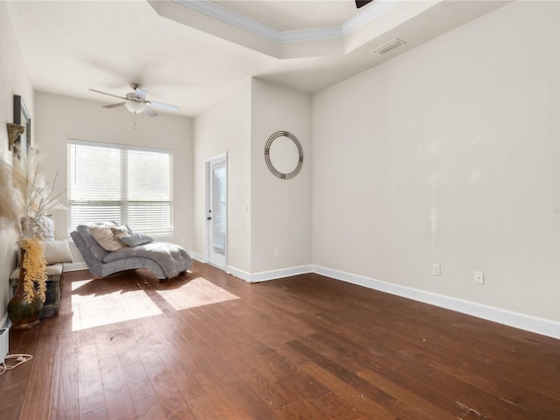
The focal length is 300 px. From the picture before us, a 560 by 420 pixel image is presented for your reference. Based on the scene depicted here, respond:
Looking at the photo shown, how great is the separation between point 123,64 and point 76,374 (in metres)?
3.88

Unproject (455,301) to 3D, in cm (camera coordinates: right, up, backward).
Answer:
(197, -102, -338)

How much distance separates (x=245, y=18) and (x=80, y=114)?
3.80 meters

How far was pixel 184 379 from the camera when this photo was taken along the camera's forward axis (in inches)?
79.3

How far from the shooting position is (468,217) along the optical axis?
3293 millimetres

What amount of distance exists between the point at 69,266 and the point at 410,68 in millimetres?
6412

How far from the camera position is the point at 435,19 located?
3.19 m

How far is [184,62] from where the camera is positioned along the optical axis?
4107 millimetres

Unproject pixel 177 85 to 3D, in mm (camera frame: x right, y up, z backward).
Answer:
(-1687, 2059, -4881)

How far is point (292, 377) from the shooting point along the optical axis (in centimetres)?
205

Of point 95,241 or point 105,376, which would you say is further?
point 95,241

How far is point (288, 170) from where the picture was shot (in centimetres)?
506

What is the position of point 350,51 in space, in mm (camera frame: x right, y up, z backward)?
(902, 2031, -3840)

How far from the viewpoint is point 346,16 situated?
3.63 meters

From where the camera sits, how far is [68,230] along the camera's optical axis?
5340 mm

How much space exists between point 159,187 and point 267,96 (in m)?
3.18

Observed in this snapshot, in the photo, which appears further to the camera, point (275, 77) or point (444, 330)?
point (275, 77)

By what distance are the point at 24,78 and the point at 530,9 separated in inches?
237

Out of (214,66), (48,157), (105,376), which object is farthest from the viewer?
(48,157)

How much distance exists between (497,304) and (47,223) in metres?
5.60

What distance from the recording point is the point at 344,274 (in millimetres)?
4717

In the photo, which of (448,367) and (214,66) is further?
(214,66)

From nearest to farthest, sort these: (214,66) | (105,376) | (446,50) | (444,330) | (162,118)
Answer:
(105,376)
(444,330)
(446,50)
(214,66)
(162,118)
